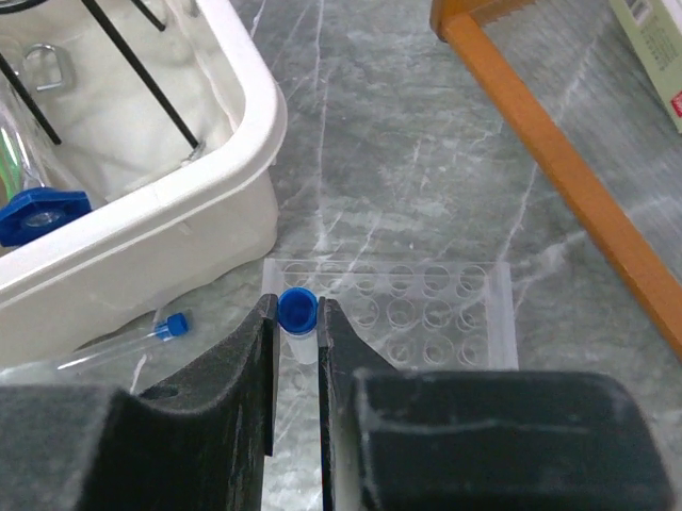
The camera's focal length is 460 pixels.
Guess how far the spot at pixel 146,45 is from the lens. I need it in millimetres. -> Approximately 347 millimetres.
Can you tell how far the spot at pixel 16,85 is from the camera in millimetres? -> About 272 millimetres.
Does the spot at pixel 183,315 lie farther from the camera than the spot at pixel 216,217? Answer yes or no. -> Yes.
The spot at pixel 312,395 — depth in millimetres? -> Somewhere near 266 millimetres.
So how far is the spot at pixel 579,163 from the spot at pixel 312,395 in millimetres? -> Somewhere around 206 millimetres.
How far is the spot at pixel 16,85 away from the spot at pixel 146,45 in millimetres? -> Roughly 107 millimetres.
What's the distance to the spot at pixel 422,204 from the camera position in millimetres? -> Maybe 298 millimetres.
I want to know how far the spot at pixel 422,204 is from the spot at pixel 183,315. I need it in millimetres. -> Best guess: 166 millimetres.
